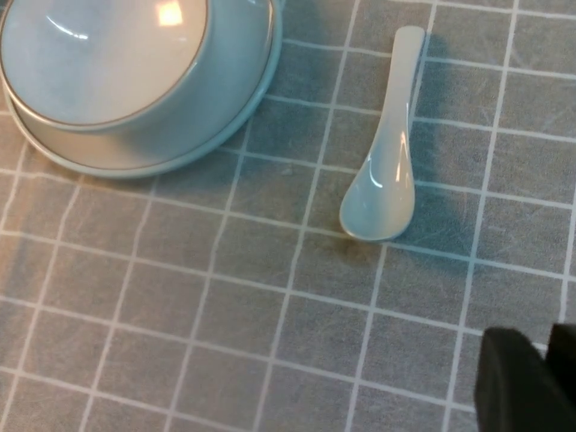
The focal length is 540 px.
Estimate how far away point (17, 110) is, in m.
0.346
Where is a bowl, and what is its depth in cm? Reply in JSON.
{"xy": [138, 75], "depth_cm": 30.8}
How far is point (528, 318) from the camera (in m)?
0.292
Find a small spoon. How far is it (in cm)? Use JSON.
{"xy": [378, 203], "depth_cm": 29.9}
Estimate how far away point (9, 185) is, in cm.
35.1
